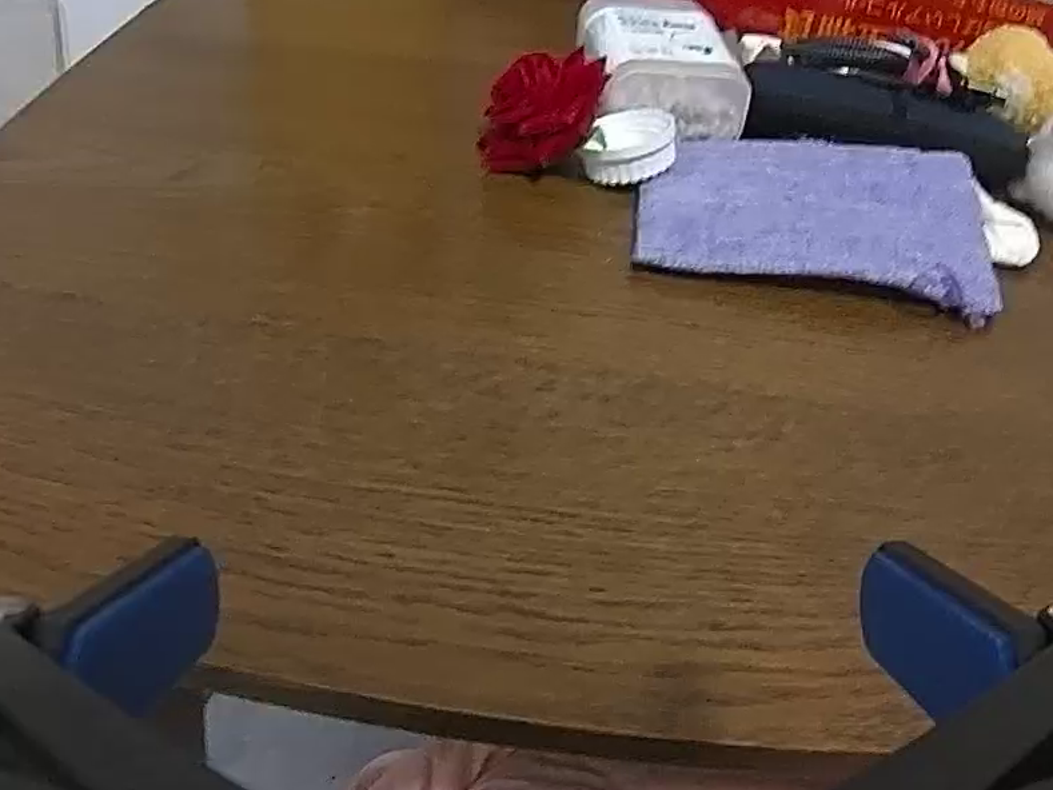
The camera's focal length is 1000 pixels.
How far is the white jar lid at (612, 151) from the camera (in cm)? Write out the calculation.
True size: about 4.2 cm
Edges: (574, 159), (679, 138)
Size in pixels = sqrt((679 - 574)^2 + (159 - 138)^2) = 107 px
Distance from the camera = focal length * true size / size in pixels = 1000 * 4.2 / 107 = 39.3 cm
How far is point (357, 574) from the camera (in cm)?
23.4
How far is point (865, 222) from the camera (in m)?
0.36
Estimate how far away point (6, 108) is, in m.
1.05
